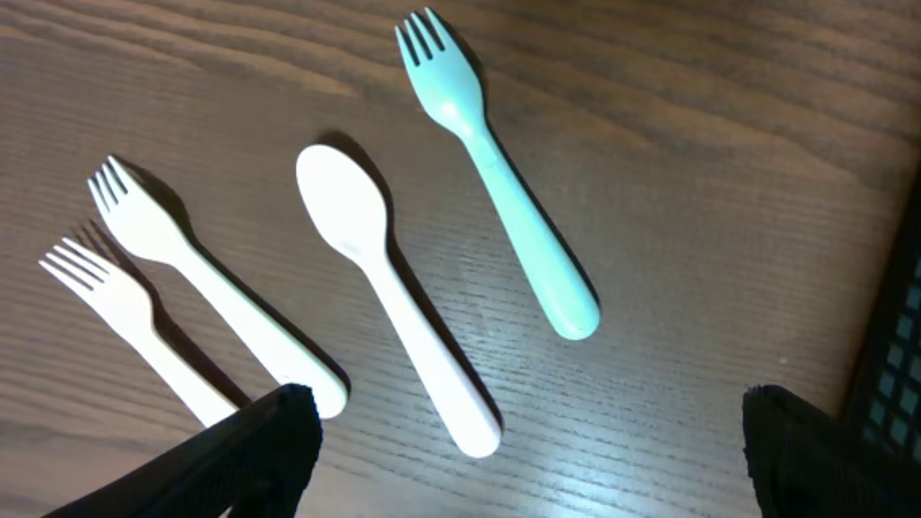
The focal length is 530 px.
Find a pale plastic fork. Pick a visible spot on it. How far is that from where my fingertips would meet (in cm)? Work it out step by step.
Where the fingertips would meet: at (517, 414), depth ≈ 9.5 cm
Pale plastic fork: at (441, 72), depth ≈ 22.2 cm
Ahead = object depth - fingertip depth = 22.2 - 9.5 = 12.7 cm
Right of the fingertips ≈ -3.4 cm
Down from the fingertips ≈ -9.9 cm
Total distance = √(ahead² + right² + down²) = √(12.7² + (-3.4)² + (-9.9)²) = 16.5 cm
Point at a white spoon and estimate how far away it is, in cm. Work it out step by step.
Position in the image: (340, 191)
Edge pixels: (315, 147), (475, 458)
Span in pixels = √((475 - 315)² + (458 - 147)²) = 350 px
Actual span ≈ 15.9 cm
Depth = focal length × actual span / span in pixels = 530 × 15.9 / 350 = 24.1 cm
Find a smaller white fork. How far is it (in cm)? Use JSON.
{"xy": [99, 282], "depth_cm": 24.8}
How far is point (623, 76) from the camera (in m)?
0.226
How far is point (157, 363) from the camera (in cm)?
24.8
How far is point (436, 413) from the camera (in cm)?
24.9
